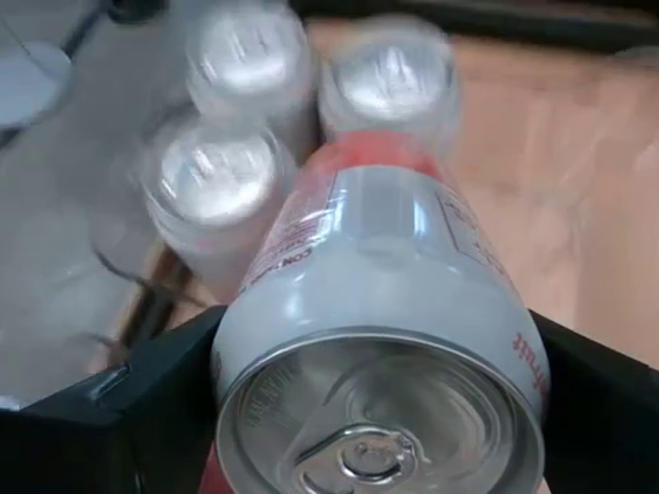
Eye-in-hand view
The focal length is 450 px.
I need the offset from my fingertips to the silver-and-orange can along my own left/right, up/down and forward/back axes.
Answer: Right 0.1 inches / up 0.8 inches / back 1.3 inches.
